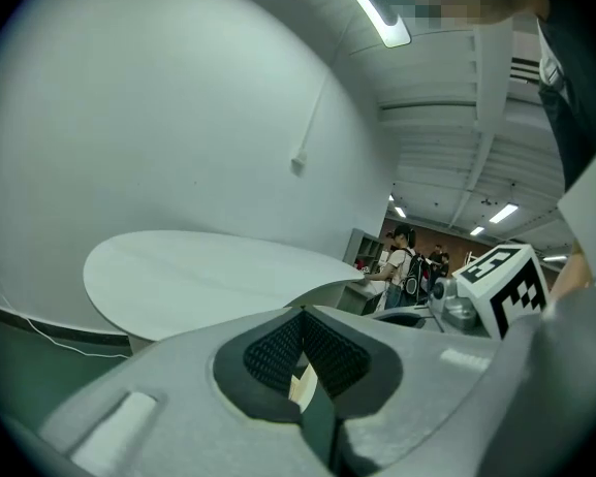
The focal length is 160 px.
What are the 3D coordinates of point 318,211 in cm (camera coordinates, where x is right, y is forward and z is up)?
(15.9, 118.2, 21.2)

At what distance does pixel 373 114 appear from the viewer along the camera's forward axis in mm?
1299

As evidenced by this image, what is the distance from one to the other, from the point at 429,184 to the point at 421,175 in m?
0.260

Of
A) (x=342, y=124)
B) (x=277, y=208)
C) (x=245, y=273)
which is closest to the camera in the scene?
(x=245, y=273)

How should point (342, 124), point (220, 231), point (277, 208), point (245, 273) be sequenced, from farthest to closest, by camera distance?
1. point (342, 124)
2. point (277, 208)
3. point (220, 231)
4. point (245, 273)

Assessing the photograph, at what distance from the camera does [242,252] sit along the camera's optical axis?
61.3cm

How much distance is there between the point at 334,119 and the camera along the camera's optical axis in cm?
99.1

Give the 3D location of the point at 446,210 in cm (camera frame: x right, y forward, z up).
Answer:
(455.1, 356.8, 83.2)

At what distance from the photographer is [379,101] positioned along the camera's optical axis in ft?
4.196

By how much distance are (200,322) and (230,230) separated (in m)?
0.634

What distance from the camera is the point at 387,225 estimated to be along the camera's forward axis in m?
4.847

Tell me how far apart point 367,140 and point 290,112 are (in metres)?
0.991

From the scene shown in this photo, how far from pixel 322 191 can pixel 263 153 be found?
1.788 ft

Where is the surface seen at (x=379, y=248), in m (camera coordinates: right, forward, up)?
(1.135, 2.007, -0.145)

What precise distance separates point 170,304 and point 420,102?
2.341 m

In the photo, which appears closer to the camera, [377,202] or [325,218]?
[325,218]

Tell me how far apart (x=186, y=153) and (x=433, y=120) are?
2104 mm

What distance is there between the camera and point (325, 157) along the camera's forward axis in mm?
1062

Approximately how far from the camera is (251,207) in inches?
32.58

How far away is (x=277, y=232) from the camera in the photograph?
992mm

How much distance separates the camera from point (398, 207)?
4.240m

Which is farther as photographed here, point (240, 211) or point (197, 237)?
point (240, 211)
